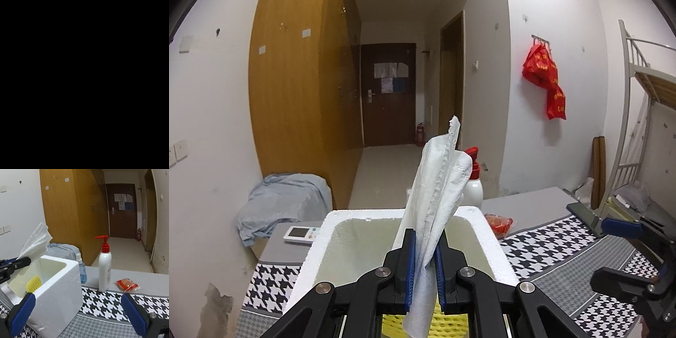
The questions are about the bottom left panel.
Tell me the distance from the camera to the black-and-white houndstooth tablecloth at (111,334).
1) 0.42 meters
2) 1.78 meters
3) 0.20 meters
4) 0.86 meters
3
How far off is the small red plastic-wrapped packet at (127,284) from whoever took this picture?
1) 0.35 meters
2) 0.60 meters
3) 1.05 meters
1
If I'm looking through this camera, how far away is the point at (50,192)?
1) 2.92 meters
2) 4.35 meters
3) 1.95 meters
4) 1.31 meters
4
